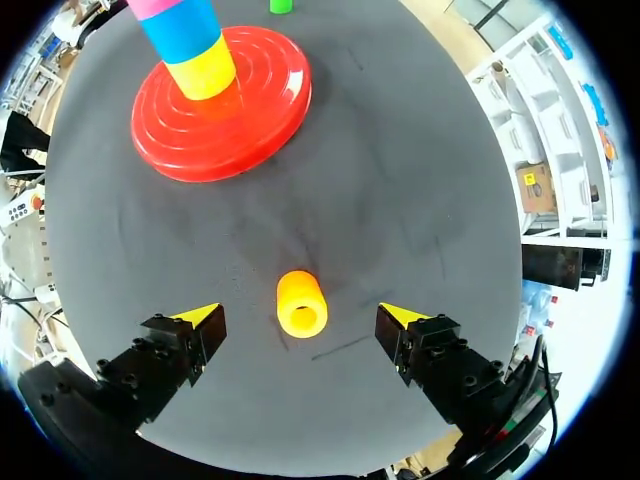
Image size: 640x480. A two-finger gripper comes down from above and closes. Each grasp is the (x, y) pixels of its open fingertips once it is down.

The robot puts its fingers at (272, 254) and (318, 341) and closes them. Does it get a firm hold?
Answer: Yes

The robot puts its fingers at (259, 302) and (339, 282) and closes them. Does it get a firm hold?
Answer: Yes

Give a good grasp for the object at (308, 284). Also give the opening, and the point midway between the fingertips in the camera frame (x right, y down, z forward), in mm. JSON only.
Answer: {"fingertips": [[264, 301], [336, 292]], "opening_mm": 49, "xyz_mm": [-5, 43, 137]}

